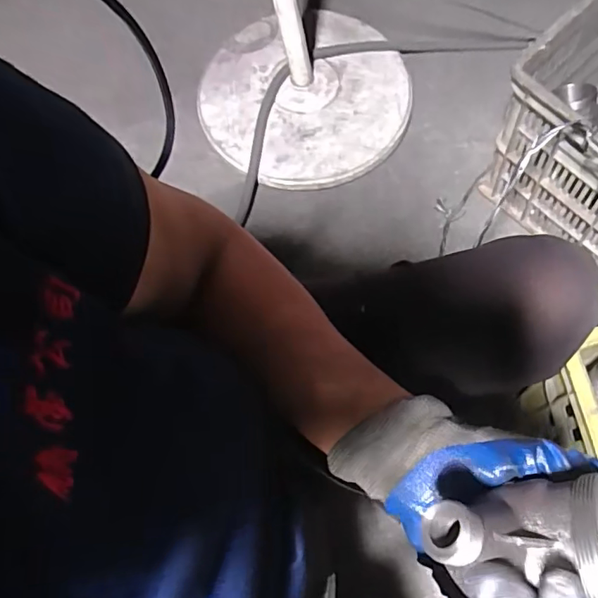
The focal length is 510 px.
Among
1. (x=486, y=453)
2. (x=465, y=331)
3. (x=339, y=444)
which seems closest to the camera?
(x=486, y=453)

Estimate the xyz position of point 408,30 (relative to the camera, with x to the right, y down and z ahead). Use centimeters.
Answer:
(22.7, -51.4, 104.3)

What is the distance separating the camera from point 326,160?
0.941m

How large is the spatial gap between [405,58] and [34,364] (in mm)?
1010

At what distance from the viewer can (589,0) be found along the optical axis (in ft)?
2.212

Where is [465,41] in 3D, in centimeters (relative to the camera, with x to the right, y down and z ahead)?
(33.1, -48.8, 100.7)

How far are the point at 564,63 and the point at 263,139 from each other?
1.641 ft

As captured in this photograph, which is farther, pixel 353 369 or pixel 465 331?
pixel 465 331

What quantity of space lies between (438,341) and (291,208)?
602mm

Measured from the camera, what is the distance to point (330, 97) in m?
0.971

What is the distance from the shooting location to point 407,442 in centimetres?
27.9

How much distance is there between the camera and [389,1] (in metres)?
1.039

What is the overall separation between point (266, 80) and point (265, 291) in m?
0.788

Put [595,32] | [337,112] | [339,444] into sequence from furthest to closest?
[337,112] > [595,32] > [339,444]

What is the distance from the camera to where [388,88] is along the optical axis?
95.4cm

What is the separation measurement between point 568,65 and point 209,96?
61.1 cm

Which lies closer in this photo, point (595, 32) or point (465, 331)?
point (465, 331)

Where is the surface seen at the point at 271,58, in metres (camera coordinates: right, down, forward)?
(-0.032, -0.426, 1.014)

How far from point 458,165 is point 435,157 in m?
0.044

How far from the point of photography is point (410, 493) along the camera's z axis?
0.273 meters

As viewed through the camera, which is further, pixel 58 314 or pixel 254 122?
pixel 254 122

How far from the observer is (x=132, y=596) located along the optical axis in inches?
7.31

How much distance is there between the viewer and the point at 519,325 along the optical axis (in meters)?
0.349
